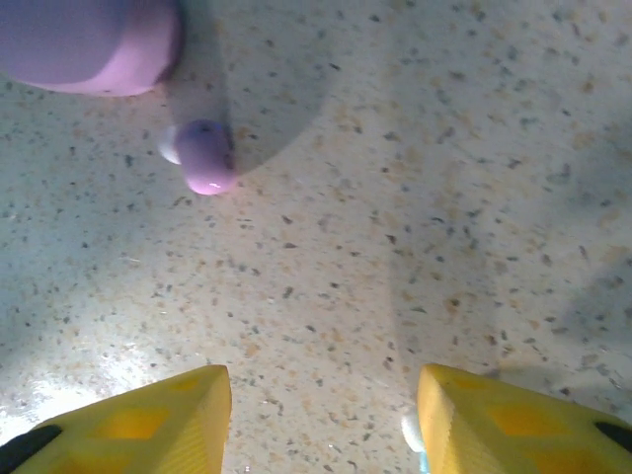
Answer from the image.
Compared to the lilac earbud, does the lilac case near (89, 44) lie to the left or the right in this wrist-camera image? Left
Tell me if the lilac earbud is up or down from the lilac case near (89, 44) in this photo. Down
The lilac earbud wider than 0.039 meters? No
